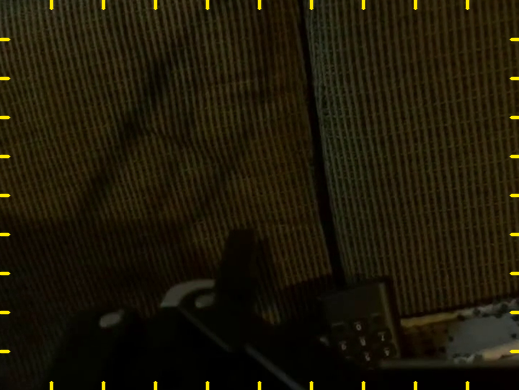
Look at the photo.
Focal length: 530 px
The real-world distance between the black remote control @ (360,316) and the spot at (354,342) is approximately 0.6 inches.
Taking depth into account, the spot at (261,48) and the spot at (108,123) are 5.0 inches apart.
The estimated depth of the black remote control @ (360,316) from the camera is 12.9 inches.
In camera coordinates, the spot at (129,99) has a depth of 15.3 inches.
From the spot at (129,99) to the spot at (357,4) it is 6.9 inches.
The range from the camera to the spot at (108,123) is 15.6 inches.
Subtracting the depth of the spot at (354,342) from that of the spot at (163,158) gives 2.7 inches.
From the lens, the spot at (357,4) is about 13.1 inches away.
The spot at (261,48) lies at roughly 14.4 inches from the camera.
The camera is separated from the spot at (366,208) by 14.6 inches.
